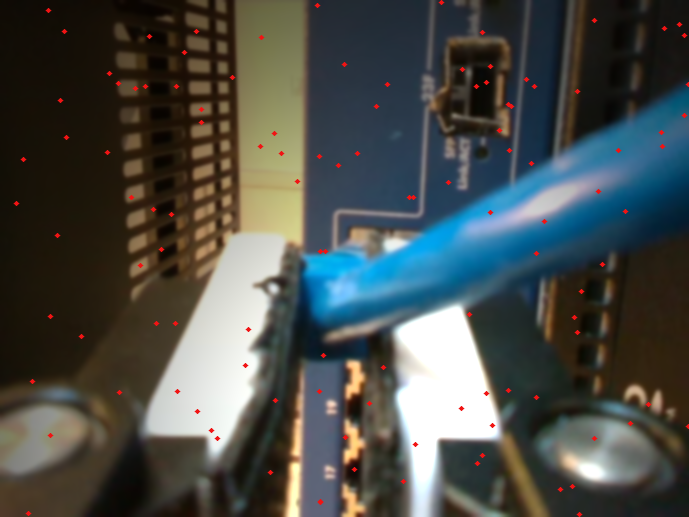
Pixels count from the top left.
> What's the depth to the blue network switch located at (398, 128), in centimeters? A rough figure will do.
12 centimetres.
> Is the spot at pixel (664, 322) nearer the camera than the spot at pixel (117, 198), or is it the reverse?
The spot at pixel (664, 322).
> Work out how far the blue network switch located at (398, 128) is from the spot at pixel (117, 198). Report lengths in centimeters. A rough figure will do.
27 centimetres.
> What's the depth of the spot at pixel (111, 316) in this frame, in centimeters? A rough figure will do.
35 centimetres.
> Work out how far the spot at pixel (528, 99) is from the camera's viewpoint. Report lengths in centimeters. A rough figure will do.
11 centimetres.
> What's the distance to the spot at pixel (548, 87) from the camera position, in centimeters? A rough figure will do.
11 centimetres.
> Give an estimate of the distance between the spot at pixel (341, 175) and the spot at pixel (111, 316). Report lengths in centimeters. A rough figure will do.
26 centimetres.
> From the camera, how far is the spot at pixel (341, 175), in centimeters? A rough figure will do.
12 centimetres.
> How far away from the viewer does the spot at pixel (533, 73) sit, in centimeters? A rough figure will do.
11 centimetres.
